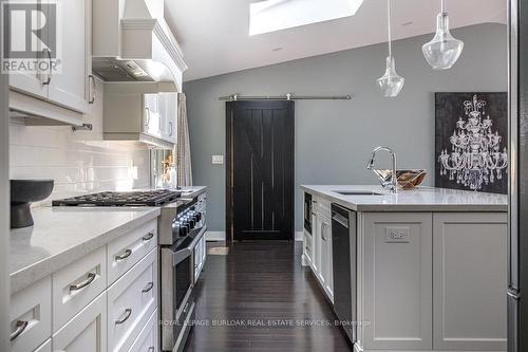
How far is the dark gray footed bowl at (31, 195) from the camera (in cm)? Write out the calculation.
Endpoints: (30, 179), (30, 226)
Real size ≈ 15.7 cm
Size in pixels = 226 − 179 = 47 px
Focal length ≈ 360 px
Distance = focal length × real size / size in pixels = 360 × 15.7 / 47 = 120.3 cm
